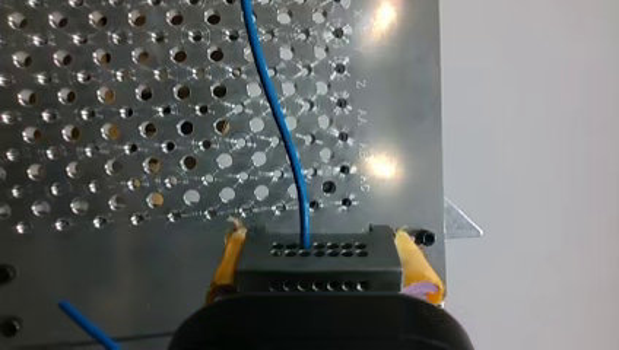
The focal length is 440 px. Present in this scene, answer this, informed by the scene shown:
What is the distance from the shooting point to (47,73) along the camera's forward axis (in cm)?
23.6

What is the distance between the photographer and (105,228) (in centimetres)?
24.7

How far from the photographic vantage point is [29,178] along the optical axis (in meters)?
0.239

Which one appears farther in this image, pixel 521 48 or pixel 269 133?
pixel 521 48

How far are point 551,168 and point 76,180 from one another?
29.7 cm

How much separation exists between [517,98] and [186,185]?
0.217 m

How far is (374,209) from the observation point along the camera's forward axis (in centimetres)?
26.8

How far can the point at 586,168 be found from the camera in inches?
11.92

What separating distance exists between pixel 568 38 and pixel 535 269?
6.15 inches

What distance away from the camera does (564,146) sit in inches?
11.74

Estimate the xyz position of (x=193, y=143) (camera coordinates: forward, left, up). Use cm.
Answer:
(24.9, 6.7, 2.5)

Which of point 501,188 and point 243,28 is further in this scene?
point 501,188

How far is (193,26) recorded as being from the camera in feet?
0.800

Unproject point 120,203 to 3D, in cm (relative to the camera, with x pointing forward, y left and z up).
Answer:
(24.7, 10.7, -0.9)

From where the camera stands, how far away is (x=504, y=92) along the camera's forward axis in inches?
11.25

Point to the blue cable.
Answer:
(282,123)

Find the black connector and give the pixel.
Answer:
(317, 263)

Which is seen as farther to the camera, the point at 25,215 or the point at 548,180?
the point at 548,180

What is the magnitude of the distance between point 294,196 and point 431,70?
0.111m
